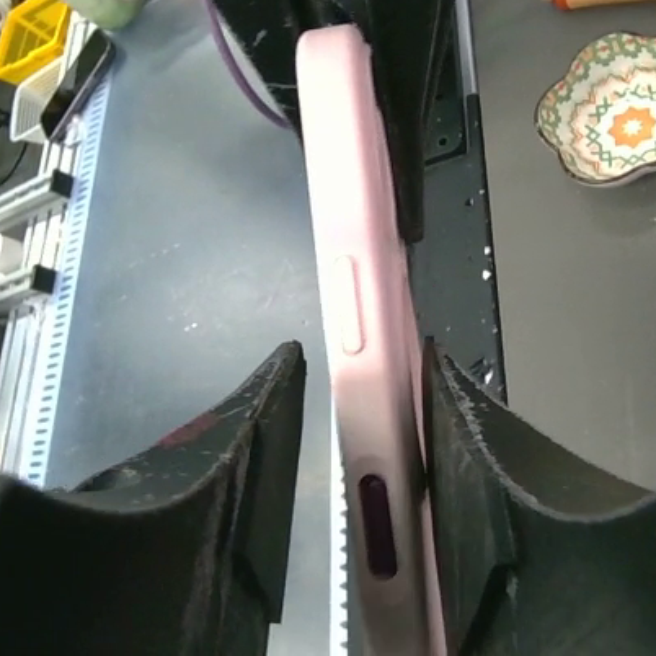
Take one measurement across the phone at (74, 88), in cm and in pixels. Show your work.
Real size: about 14.8 cm
Edges: (46, 134), (107, 38)
Apparent size = sqrt((107 - 46)^2 + (134 - 38)^2) = 114 px
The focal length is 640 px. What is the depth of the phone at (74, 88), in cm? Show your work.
Distance from the camera = focal length * real size / apparent size = 640 * 14.8 / 114 = 83.1 cm
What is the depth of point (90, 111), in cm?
79.0
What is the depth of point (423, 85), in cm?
14.4
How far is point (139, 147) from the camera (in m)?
0.70
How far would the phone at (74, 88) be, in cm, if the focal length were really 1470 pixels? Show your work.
Distance from the camera = focal length * real size / apparent size = 1470 * 14.8 / 114 = 190.8 cm
